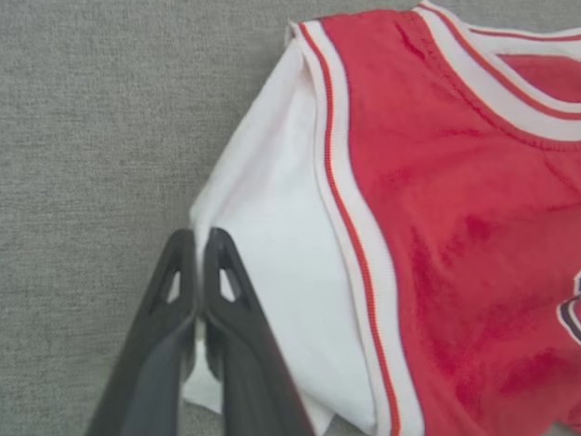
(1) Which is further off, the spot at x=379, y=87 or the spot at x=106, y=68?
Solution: spot at x=379, y=87
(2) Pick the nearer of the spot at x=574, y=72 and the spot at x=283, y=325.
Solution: spot at x=283, y=325
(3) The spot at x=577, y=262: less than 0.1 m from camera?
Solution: no
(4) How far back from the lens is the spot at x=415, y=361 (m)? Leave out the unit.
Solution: 0.185
